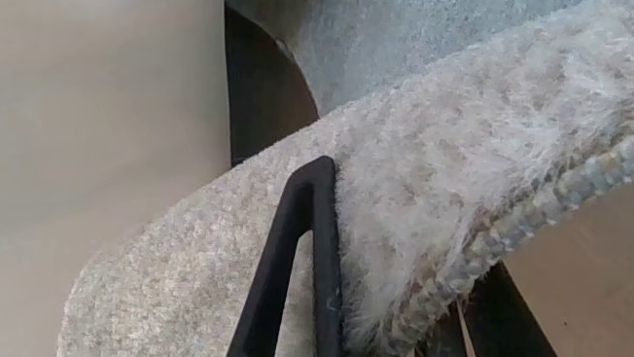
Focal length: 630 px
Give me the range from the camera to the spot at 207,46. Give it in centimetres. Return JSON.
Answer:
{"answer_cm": 33.2}
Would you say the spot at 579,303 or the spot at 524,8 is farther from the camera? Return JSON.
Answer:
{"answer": "spot at 579,303"}
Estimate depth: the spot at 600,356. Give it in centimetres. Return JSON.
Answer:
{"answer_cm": 44.1}
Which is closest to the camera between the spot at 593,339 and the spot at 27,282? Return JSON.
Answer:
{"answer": "spot at 27,282"}
